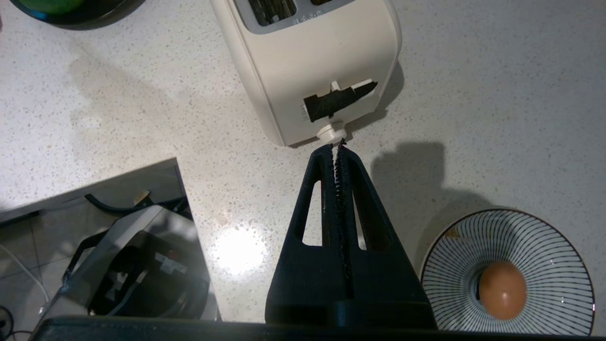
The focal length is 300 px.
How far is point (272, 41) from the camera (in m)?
0.216
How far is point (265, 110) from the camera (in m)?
0.241
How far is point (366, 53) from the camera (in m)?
0.222
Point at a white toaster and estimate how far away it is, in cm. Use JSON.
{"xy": [314, 48], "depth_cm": 21.7}
